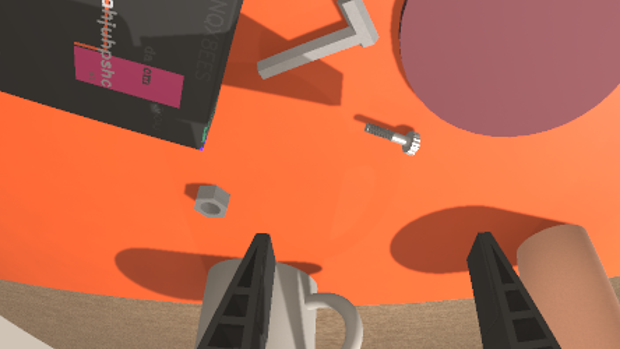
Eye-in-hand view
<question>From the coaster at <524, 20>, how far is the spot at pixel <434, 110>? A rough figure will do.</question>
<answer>2 inches</answer>
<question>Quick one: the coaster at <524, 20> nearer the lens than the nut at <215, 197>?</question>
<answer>Yes</answer>
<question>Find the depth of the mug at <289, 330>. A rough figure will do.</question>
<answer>9 inches</answer>
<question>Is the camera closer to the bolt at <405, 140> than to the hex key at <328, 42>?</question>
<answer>No</answer>
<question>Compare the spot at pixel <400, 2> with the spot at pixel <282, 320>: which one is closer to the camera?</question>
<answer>The spot at pixel <400, 2></answer>
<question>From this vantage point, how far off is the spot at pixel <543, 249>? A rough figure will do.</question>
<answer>8 inches</answer>
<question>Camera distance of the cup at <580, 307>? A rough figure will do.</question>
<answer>7 inches</answer>
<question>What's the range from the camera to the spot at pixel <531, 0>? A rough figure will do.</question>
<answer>4 inches</answer>
